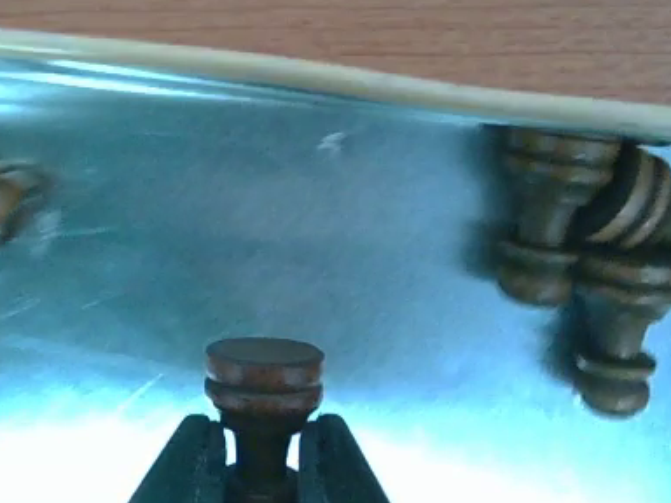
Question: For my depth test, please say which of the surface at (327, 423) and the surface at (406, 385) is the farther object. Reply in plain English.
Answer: Between the surface at (327, 423) and the surface at (406, 385), the greater distance from the camera belongs to the surface at (406, 385).

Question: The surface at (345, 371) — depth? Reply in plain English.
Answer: From where the picture was taken, the surface at (345, 371) is about 12.3 cm away.

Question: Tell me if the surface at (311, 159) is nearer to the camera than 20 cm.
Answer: Yes.

